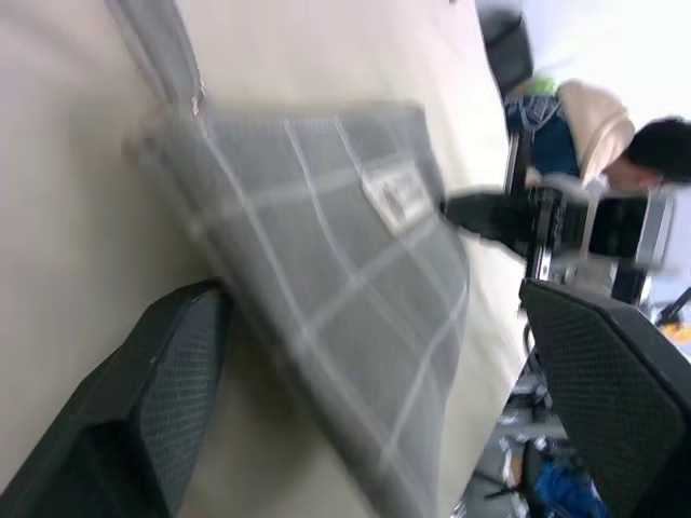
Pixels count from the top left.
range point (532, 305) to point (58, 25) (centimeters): 12
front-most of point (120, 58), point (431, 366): point (120, 58)
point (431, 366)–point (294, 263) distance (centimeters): 6
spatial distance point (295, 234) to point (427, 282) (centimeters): 8
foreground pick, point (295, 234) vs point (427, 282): point (295, 234)
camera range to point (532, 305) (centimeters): 10
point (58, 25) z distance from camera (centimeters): 9
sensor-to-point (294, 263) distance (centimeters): 10
